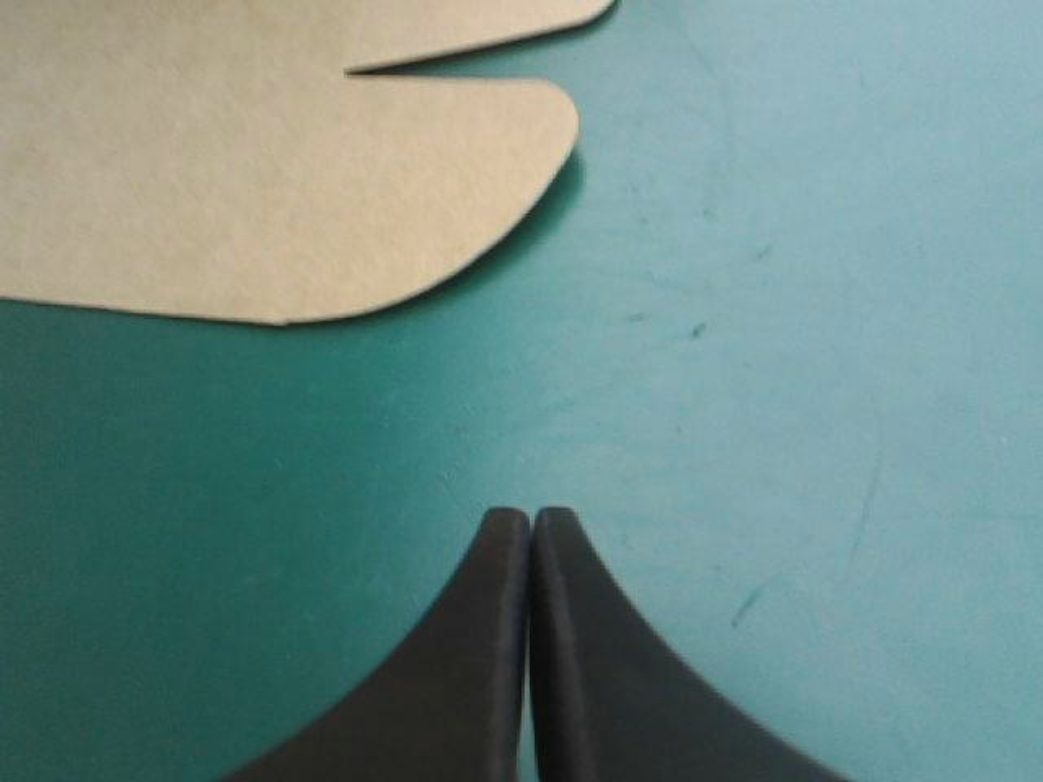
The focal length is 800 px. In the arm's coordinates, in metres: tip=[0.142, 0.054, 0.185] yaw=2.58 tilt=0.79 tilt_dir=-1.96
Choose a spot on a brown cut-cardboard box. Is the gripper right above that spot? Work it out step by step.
Brown cut-cardboard box: pixel (201, 170)
Going straight down, the gripper lands at: (589, 630)
Gap right in the image ≈ -0.140 m
Gap up in the image ≈ 0.160 m
Image right, in the arm's axes = (cos(yaw), sin(yaw)) = (cos(2.58), sin(2.58)) = (-0.846, 0.533)
Image up, in the arm's axes = (-sin(yaw), cos(yaw)) = (-0.533, -0.846)
Move = gap right · image right + gap up · image up = -0.140 · (-0.846, 0.533) + 0.160 · (-0.533, -0.846) = (0.033, -0.210) m
Goal = tip + move = (0.142, 0.054) + (0.033, -0.210) = (0.175, -0.156) m
Length of the move = √(0.033² + (-0.210)²) = 0.213 m
Lined up (within 0.02 m)? 0.213 ≥ 0.02, so no
